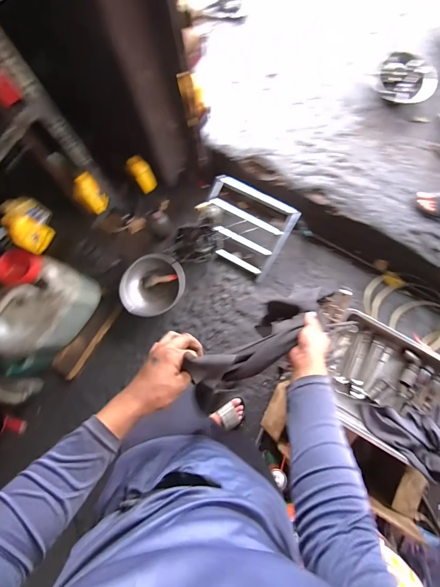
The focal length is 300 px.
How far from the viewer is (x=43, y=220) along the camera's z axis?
1276 millimetres

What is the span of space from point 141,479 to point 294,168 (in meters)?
1.303

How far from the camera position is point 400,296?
137.8 centimetres

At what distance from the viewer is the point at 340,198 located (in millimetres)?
1329

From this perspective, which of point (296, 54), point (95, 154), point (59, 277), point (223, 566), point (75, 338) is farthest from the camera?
point (296, 54)

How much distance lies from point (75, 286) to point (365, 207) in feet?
4.125

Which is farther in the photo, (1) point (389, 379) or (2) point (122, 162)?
(2) point (122, 162)

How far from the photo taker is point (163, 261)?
145.6 centimetres

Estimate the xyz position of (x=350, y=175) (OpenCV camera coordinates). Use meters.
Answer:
(0.598, -0.541, 1.358)

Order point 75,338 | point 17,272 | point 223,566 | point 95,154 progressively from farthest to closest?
point 75,338
point 95,154
point 17,272
point 223,566

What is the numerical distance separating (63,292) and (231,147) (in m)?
0.985

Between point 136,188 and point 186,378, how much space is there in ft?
4.112

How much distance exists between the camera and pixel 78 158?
3.455 ft

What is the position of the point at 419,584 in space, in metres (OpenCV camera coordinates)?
(0.491, 0.715, 0.751)

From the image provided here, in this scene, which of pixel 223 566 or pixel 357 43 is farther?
pixel 357 43

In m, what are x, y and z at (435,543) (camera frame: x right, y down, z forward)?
(0.810, 0.938, 1.142)

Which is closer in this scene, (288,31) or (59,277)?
(59,277)

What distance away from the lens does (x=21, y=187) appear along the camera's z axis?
4.812 ft

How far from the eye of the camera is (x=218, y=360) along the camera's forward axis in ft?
1.560

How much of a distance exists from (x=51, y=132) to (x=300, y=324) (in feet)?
3.118

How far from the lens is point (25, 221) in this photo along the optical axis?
119.5 centimetres

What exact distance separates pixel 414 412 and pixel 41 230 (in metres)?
1.563

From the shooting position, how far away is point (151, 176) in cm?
140.9
